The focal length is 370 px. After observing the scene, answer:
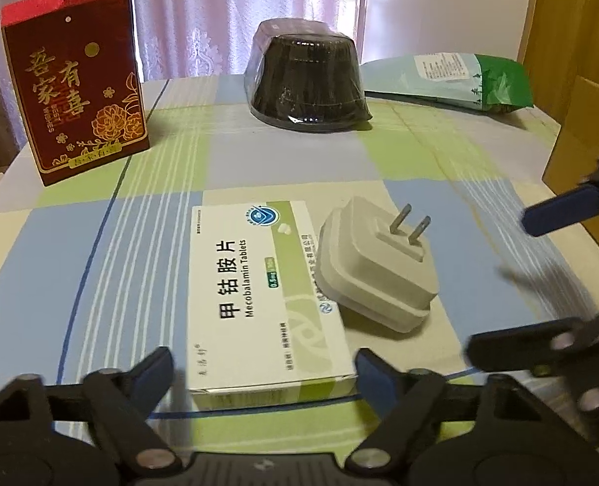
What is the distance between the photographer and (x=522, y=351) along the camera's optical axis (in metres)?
0.11

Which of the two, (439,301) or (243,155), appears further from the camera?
(243,155)

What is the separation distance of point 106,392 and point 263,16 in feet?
4.40

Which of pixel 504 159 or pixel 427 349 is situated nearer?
pixel 427 349

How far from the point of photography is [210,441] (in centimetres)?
14.0

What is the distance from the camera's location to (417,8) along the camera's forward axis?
836 mm

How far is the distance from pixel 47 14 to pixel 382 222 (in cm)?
27.2

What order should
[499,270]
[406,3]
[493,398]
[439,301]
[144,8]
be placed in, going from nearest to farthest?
1. [493,398]
2. [439,301]
3. [499,270]
4. [406,3]
5. [144,8]

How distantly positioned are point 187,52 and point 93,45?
42.85 inches

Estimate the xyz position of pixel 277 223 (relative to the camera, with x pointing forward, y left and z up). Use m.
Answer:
(0.210, 0.012, 0.011)

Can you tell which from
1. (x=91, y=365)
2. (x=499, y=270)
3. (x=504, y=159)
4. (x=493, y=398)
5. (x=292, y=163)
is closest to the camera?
(x=493, y=398)

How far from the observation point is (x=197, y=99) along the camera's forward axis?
40.1cm

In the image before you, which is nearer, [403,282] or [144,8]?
[403,282]

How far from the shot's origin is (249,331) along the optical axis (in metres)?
0.16

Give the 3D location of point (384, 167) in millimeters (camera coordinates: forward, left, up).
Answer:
(315, -75, 67)

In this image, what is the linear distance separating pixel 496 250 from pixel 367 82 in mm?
308

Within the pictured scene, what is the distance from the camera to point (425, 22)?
82.4cm

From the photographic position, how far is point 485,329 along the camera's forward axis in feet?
0.64

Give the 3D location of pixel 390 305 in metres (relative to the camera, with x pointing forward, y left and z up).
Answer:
(0.171, -0.044, -0.029)

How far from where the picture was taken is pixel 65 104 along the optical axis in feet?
0.77

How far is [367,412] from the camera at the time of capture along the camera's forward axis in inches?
6.18

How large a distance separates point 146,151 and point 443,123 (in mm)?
335

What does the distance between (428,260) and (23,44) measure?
30.8cm
